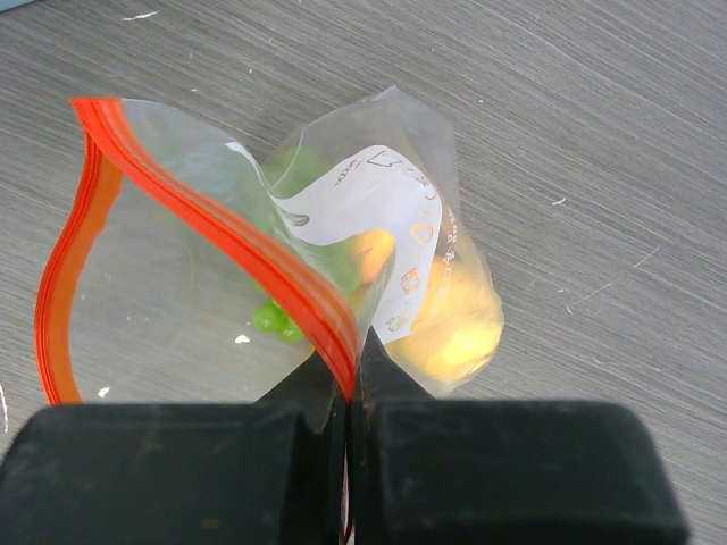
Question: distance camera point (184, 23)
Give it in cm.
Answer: 31.6 cm

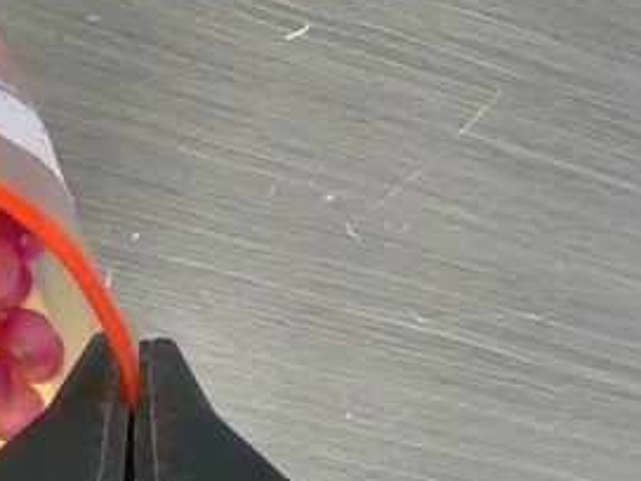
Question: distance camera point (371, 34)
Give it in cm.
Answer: 41.7 cm

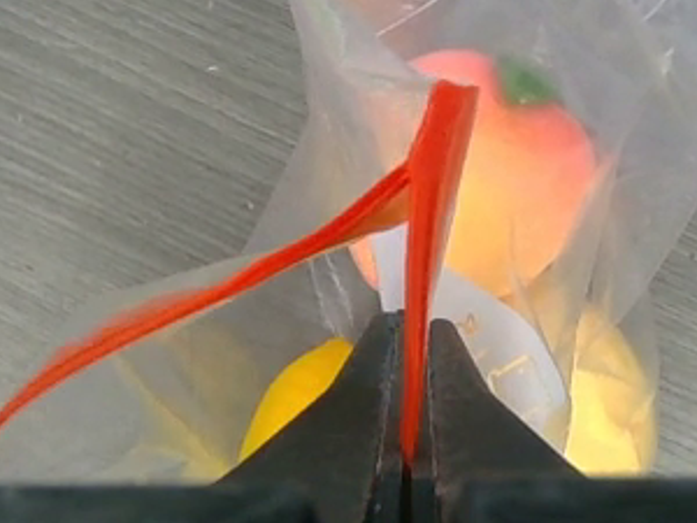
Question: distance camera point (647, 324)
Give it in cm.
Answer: 32.6 cm

